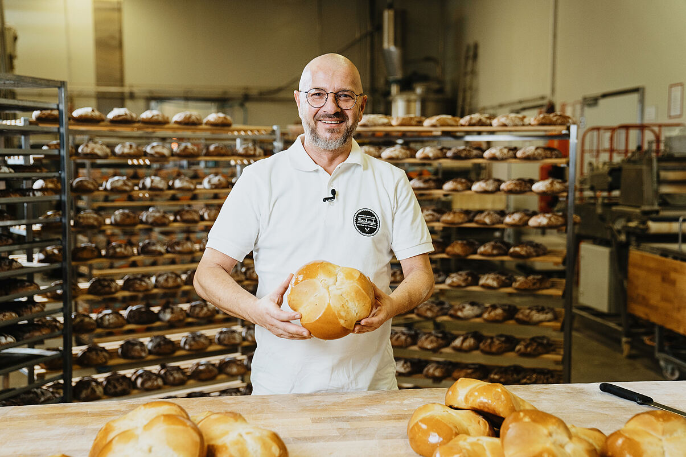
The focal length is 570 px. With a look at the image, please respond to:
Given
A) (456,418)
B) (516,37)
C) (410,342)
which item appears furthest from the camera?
(516,37)

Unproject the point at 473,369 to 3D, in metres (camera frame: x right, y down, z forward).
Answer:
(0.89, 0.96, 3.87)

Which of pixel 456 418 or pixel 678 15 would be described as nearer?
pixel 456 418

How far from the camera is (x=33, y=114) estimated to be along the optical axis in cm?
339

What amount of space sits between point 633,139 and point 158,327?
5411 mm

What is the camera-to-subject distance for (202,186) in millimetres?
4168

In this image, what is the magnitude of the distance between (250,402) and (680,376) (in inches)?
168

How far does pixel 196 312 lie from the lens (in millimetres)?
3932

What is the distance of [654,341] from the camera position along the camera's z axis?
193 inches

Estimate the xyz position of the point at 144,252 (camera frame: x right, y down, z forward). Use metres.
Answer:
(-1.37, 0.16, 3.90)

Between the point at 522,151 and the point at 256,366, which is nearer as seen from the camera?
the point at 256,366

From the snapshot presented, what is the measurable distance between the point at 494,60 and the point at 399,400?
30.0 ft

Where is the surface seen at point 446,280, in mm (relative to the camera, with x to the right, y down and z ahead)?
(759, 384, 4148)

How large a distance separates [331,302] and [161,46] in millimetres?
10393

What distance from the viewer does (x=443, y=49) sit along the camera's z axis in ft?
38.4

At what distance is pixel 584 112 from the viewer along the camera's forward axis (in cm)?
715

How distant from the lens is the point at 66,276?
127 inches

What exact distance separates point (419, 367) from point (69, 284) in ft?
7.70

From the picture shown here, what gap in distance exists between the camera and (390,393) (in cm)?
149

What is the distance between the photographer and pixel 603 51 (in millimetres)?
6684

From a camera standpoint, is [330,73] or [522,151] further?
[522,151]

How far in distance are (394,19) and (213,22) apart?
3440mm

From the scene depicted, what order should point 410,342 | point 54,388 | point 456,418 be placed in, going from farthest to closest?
point 410,342, point 54,388, point 456,418
